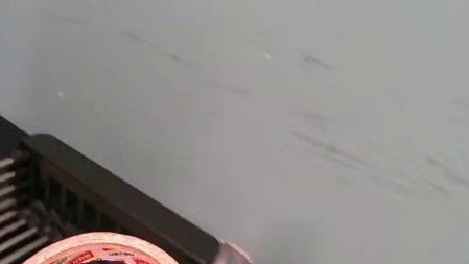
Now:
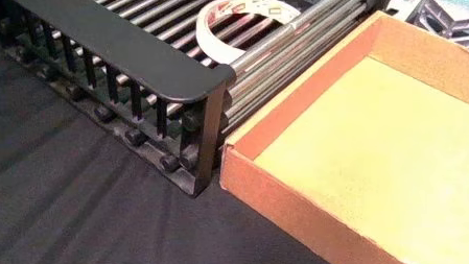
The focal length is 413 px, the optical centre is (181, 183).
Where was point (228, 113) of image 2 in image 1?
out of view
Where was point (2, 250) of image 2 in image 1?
out of view
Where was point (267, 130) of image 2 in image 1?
out of view
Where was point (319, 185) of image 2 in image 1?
out of view
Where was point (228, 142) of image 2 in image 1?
out of view
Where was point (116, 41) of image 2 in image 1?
out of view
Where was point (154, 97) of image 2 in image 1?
out of view
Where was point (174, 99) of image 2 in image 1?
out of view
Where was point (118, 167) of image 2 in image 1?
out of view
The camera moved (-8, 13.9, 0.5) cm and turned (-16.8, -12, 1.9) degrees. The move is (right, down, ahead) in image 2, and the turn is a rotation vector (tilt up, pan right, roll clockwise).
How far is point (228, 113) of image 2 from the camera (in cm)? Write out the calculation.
In image 1: out of view, so can't triangulate
Depth ≈ 23.7 cm
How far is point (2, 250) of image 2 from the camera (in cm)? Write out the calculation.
In image 1: out of view, so can't triangulate
Depth ≈ 23.4 cm
